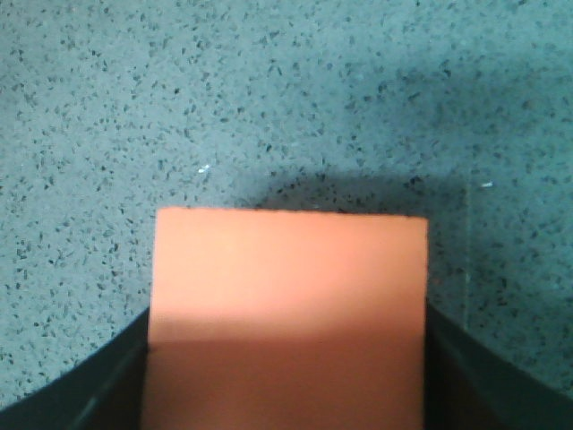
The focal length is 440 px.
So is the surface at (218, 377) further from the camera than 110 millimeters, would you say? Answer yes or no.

no

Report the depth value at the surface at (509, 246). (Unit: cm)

Looks like 14.9 centimeters.

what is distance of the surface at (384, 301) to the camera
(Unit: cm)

8.7 centimeters.

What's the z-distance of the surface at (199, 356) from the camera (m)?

Looks like 0.086 meters.

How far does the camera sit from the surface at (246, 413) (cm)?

It's about 8.4 centimeters away.

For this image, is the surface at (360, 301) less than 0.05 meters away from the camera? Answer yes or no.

no

